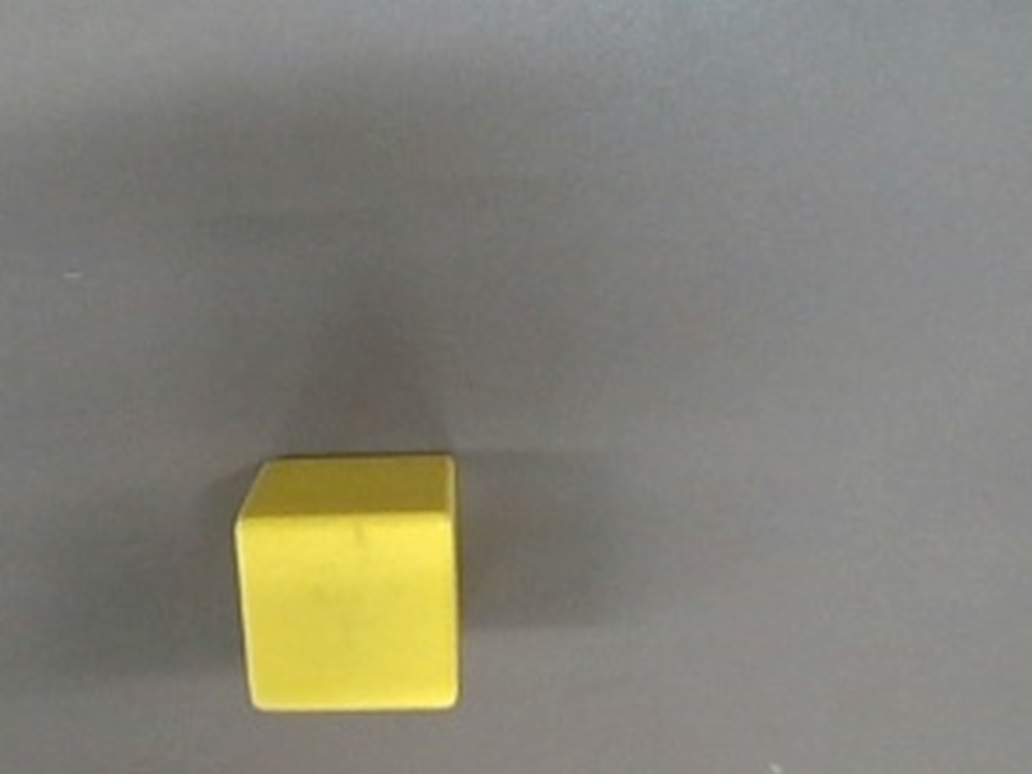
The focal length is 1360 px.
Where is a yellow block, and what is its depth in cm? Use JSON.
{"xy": [341, 534], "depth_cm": 30.7}
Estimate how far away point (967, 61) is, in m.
0.311
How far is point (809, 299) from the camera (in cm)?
33.2
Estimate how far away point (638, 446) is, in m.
0.348
